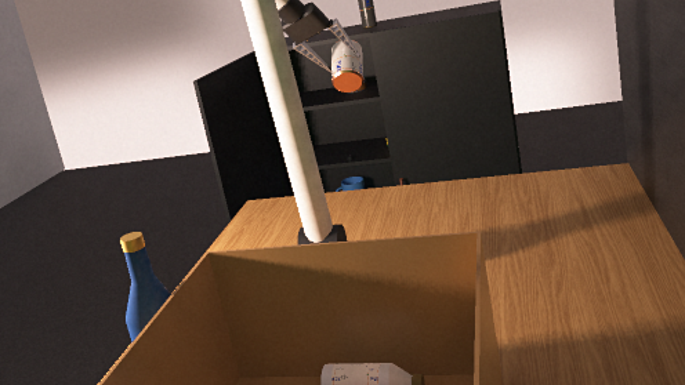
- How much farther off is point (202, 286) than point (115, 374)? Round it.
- 23 cm
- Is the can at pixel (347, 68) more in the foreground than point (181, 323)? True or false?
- false
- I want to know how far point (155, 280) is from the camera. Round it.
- 93 cm
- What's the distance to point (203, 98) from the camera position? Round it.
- 208 cm
